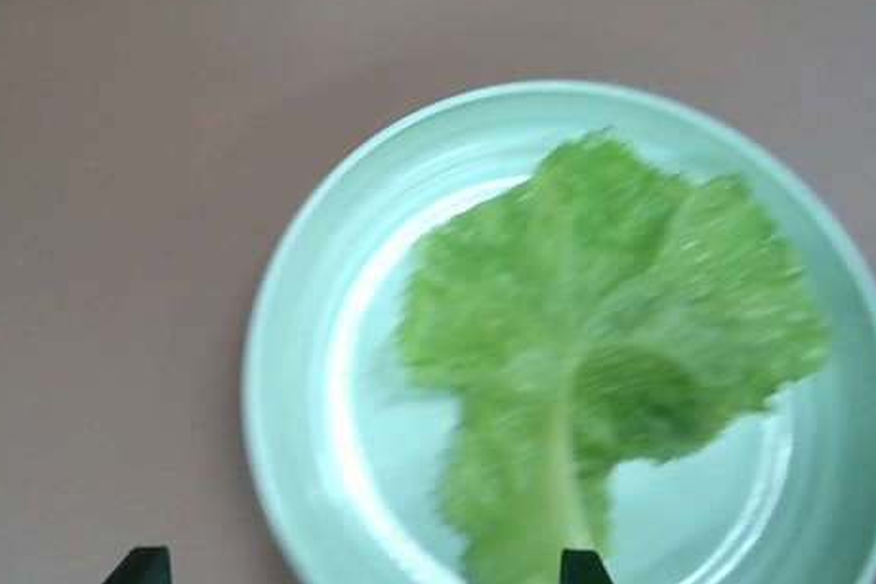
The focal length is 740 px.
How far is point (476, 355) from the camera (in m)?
0.233
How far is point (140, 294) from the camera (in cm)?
24.8
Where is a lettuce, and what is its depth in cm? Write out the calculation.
Location: (617, 348)
Edge pixels: (437, 491), (742, 177)
Size in the image = √((742 - 437)² + (491 - 177)²) = 438 px
Real size ≈ 14.2 cm
Depth = focal length · real size / size in the image = 740 · 14.2 / 438 = 24.0 cm
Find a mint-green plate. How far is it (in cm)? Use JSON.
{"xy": [312, 426], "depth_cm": 22.5}
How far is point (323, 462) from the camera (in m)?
0.223
